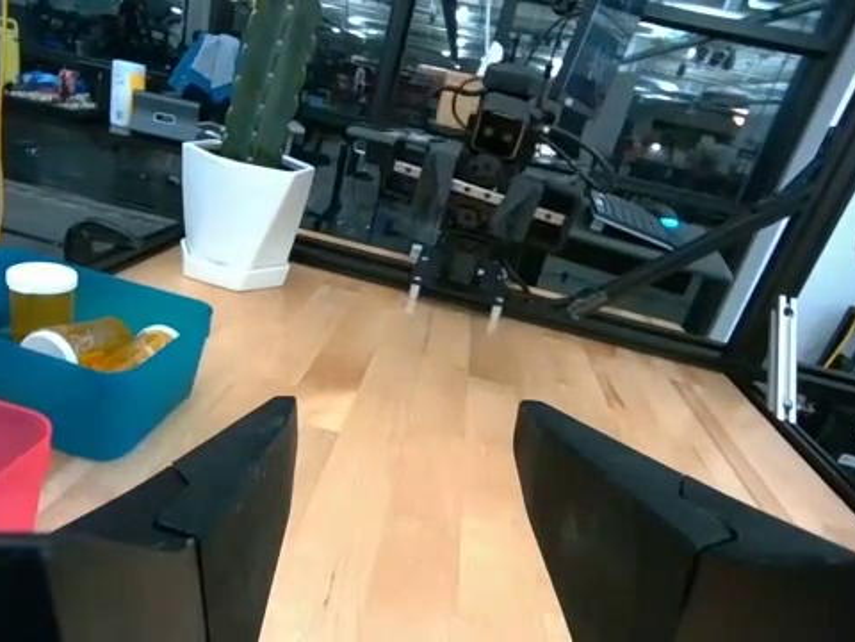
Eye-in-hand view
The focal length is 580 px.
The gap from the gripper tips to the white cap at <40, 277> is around 39.6cm.
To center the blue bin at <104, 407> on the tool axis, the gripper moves 15.8cm to the left and 10.3cm down.
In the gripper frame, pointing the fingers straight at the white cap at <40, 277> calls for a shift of 24.2cm to the left and 5.3cm down.
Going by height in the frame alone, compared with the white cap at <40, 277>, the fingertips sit lower.
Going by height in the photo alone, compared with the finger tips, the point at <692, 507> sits lower.
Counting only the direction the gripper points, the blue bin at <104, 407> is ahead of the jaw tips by 20.2cm.
